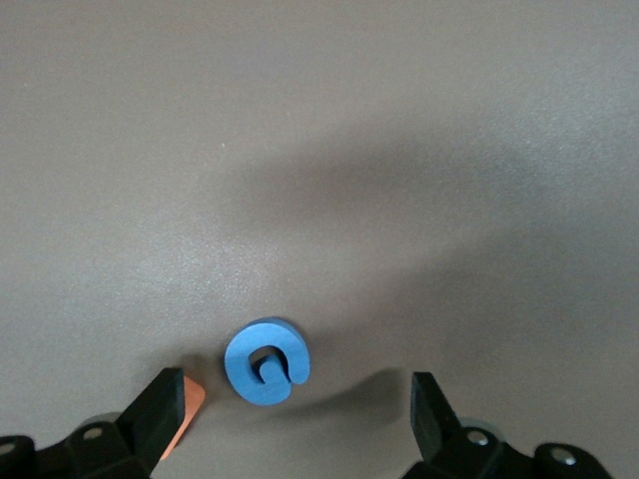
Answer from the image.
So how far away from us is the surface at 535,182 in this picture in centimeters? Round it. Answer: 15 cm or so.
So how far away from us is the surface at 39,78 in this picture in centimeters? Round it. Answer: 15 cm or so.
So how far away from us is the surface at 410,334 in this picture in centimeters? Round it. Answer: 15 cm or so.
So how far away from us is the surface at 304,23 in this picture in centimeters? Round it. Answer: 15 cm or so.
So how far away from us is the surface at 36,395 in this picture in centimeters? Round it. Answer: 15 cm or so.
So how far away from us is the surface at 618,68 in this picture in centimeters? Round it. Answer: 15 cm or so.
